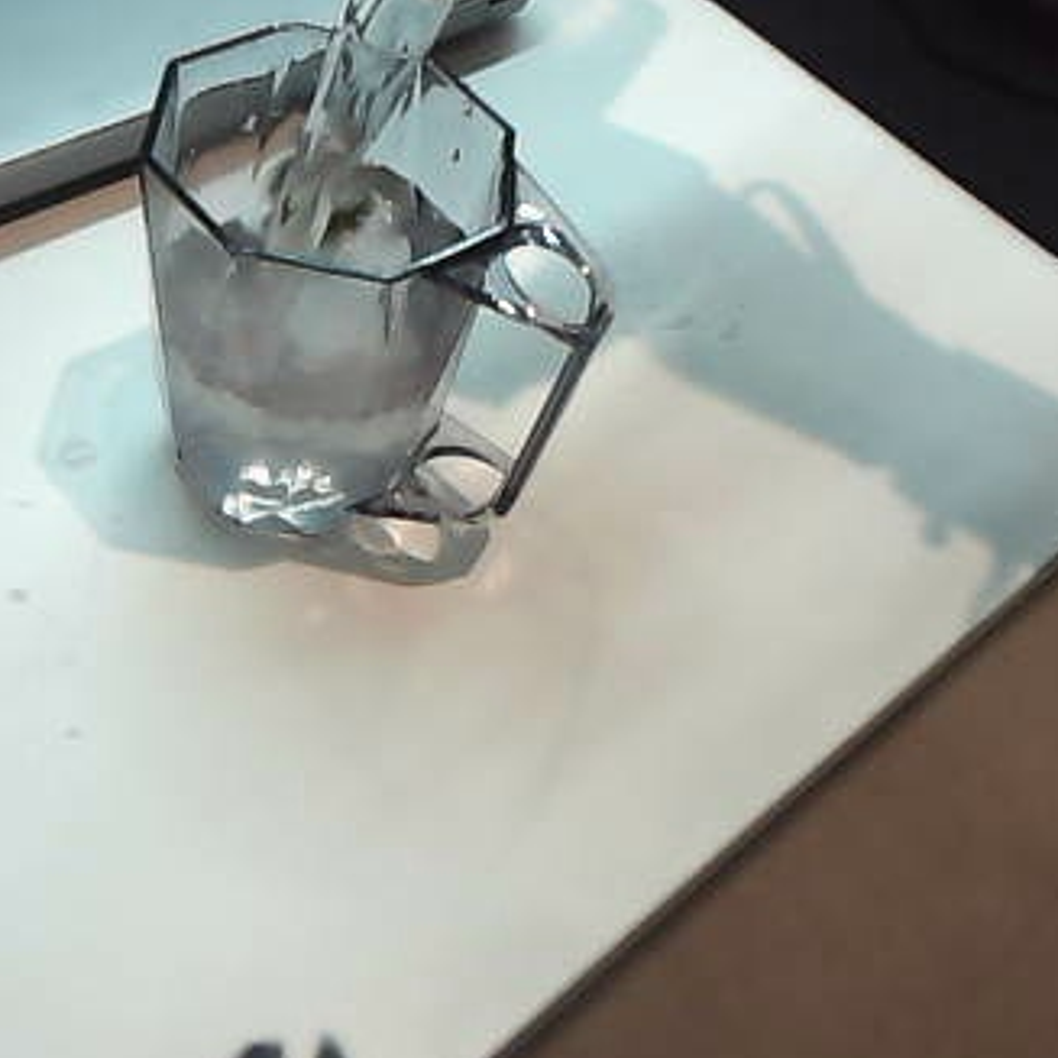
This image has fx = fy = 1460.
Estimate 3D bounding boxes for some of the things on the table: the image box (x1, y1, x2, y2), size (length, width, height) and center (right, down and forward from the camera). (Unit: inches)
clear glass mug: [139, 26, 612, 534]; [4.0, 2.9, 4.1]; [-1.6, -1.8, 13.6] in

